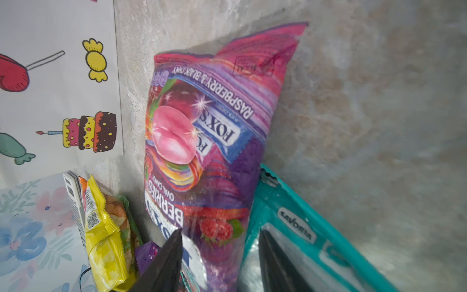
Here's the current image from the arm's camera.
Give the end-effector-frame move to the pink-and-purple packet at pixel column 213, row 98, all three parts. Use a full sentence.

To bring the fingertips to the pink-and-purple packet at pixel column 213, row 98, the gripper must move 0.6 centimetres to the left, 7.0 centimetres up and 2.5 centimetres forward.

Would lining up on the teal snack at pixel column 329, row 264 mean heading right?

yes

